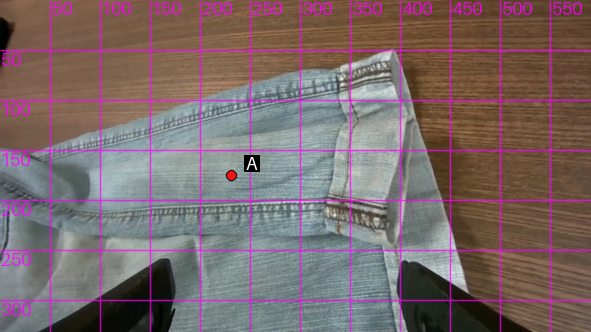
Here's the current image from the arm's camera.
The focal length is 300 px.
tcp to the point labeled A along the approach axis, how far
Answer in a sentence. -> Along where the gripper points, the separation between its tips and the point labeled A is 10 cm.
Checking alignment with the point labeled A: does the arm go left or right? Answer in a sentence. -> To reach the point labeled A, the hand has to go left.
